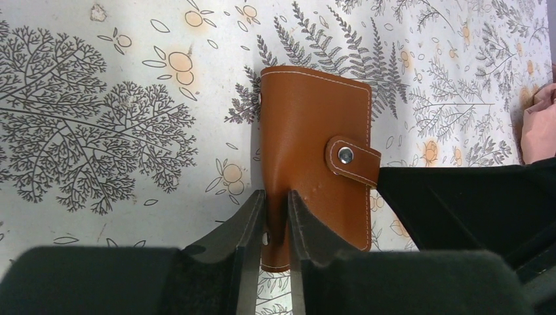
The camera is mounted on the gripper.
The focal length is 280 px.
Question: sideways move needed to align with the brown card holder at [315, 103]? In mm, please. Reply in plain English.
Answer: Measured sideways from the fingers, the position of the brown card holder at [315, 103] is 22 millimeters to the right.

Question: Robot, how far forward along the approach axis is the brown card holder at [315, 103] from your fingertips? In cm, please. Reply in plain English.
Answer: Moving straight along its axis, the tool tip reaches the level of the brown card holder at [315, 103] after 4.1 centimeters.

